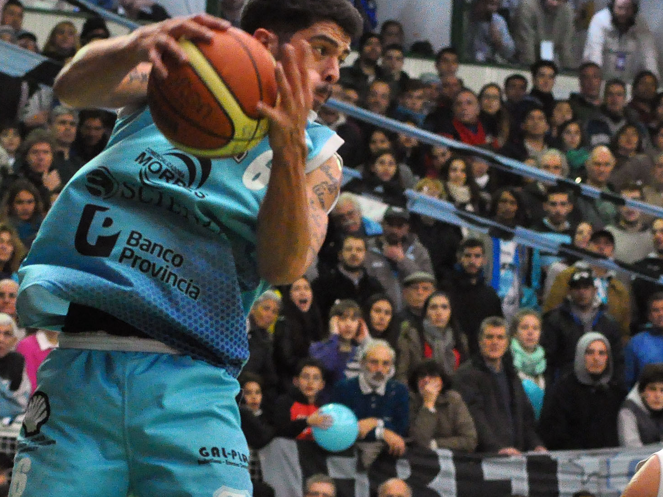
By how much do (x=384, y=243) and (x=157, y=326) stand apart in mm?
9670

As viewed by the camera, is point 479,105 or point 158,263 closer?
point 158,263

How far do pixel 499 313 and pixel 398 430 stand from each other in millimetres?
2081

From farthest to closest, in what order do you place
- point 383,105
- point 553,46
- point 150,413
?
1. point 553,46
2. point 383,105
3. point 150,413

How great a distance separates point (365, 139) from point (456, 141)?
2.05 meters

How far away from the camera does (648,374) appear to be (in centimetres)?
1213

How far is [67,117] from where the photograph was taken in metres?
13.7

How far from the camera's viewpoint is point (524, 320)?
1288 centimetres

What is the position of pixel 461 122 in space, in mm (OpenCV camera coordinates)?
(1321, -1282, 16534)

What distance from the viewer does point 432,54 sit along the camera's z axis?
19910 mm

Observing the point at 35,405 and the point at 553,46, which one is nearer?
the point at 35,405

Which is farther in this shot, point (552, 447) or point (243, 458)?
point (552, 447)

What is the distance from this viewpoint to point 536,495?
1165 cm

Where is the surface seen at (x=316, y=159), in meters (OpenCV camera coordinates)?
(-0.04, -0.23, 4.13)

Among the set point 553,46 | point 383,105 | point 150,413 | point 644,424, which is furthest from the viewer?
point 553,46

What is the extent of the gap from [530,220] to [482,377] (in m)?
2.93

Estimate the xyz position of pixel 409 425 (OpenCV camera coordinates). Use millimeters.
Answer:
(573, 1295, 11866)

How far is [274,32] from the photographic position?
4.09 meters

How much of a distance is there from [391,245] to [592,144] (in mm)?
4529

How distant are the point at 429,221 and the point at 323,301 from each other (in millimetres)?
1877

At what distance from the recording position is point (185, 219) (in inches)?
158

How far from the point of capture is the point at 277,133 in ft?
12.2

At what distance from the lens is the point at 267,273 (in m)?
4.01
